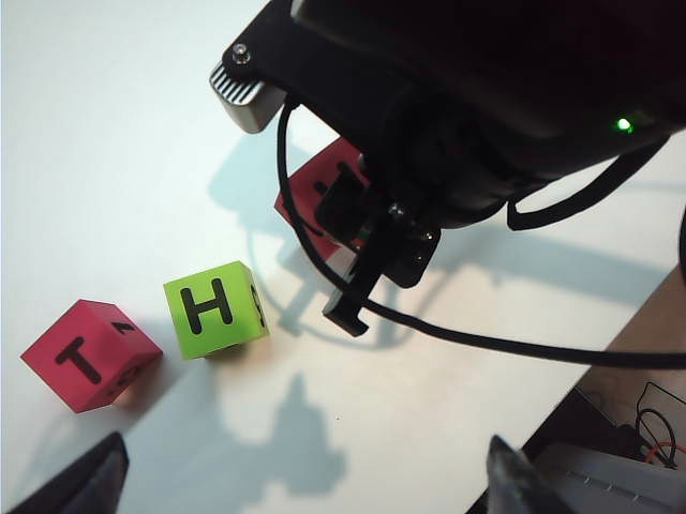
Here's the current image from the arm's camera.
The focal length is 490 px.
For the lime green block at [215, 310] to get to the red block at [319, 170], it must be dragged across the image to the right.
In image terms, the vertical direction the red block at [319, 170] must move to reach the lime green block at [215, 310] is down.
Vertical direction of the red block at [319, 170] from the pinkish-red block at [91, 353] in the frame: up
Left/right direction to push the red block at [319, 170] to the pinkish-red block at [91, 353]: left.
